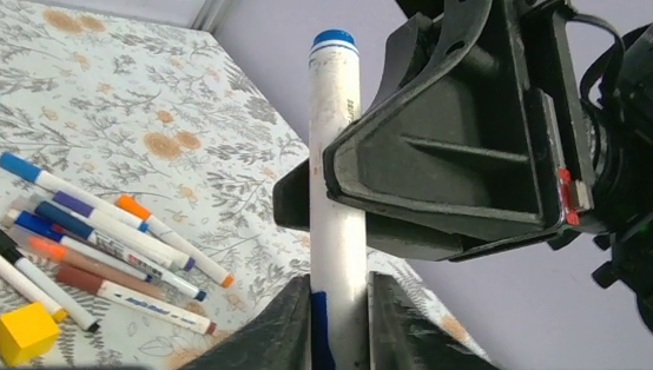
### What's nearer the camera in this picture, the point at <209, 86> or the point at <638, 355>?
the point at <638, 355>

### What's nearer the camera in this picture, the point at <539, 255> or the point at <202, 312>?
the point at <202, 312>

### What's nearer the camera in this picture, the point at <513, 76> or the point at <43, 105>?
the point at <513, 76>

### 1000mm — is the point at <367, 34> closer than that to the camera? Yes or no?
yes

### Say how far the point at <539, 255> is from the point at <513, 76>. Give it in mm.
approx. 493mm

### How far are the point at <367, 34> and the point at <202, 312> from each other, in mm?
approx. 451mm

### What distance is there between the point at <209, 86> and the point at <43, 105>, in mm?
approx. 246mm

